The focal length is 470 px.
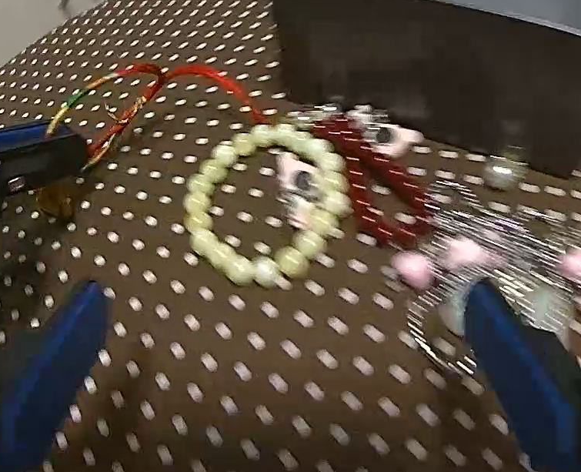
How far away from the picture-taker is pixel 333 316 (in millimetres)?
158

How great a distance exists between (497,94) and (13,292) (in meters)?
0.21

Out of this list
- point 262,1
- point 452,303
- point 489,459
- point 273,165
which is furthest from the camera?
point 262,1

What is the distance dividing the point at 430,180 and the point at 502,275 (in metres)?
0.05

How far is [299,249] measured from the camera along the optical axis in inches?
6.78

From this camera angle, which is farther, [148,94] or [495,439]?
[148,94]

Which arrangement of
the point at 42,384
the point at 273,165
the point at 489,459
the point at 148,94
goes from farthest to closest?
the point at 148,94 → the point at 273,165 → the point at 489,459 → the point at 42,384

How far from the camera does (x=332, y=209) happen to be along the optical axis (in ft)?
0.58

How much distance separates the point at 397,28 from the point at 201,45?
134 mm

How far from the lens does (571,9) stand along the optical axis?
0.628 feet

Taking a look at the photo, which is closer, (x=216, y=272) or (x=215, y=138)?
(x=216, y=272)

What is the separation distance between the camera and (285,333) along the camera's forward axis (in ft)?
0.51

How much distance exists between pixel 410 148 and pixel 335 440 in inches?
4.76

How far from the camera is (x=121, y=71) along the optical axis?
234 mm

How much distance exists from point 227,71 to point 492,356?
0.20 meters

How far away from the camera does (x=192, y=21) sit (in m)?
0.27

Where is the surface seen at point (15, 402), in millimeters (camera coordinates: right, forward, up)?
(-45, 67, -30)

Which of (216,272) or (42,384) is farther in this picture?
(216,272)

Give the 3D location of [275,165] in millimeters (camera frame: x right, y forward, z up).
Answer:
(-6, 198, 29)

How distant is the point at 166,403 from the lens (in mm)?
145

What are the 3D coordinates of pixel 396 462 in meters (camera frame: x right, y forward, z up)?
(0.031, 0.128, -0.069)

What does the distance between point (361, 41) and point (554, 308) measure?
0.12 metres

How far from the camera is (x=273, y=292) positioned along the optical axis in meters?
0.17
